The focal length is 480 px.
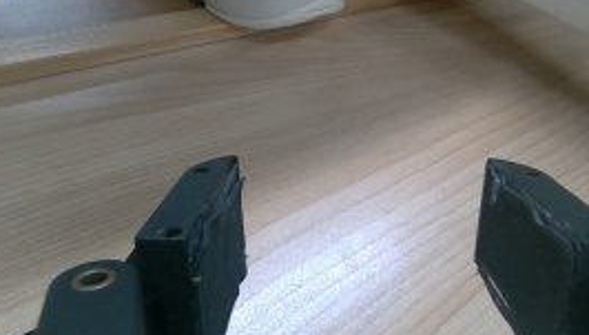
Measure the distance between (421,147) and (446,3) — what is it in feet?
0.57

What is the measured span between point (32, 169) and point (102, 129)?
34 mm

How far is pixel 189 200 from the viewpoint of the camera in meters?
0.09

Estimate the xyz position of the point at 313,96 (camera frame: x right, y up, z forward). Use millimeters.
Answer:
(11, 38, 268)

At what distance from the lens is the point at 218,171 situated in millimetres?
103

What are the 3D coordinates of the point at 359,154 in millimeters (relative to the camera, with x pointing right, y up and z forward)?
(34, 7, 245)

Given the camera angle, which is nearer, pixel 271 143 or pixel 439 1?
pixel 271 143

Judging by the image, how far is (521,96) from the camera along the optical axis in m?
0.31

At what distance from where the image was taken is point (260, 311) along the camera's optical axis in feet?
0.58

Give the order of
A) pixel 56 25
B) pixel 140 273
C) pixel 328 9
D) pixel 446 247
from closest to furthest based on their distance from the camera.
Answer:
1. pixel 140 273
2. pixel 446 247
3. pixel 56 25
4. pixel 328 9

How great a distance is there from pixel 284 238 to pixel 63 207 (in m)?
0.09

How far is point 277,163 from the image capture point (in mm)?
230

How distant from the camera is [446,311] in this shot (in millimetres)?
191

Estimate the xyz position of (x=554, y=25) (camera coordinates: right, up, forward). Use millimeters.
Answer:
(218, 119, 394)

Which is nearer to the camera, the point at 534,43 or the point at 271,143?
the point at 271,143

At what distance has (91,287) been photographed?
0.245 feet

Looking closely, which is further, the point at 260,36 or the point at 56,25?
the point at 260,36

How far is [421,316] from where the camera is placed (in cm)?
18.8

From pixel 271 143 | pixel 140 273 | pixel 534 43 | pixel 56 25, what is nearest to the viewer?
pixel 140 273

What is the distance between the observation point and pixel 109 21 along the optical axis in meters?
0.27

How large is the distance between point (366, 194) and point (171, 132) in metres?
0.10

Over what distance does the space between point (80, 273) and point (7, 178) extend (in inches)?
5.65

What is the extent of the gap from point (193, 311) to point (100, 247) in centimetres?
11.8
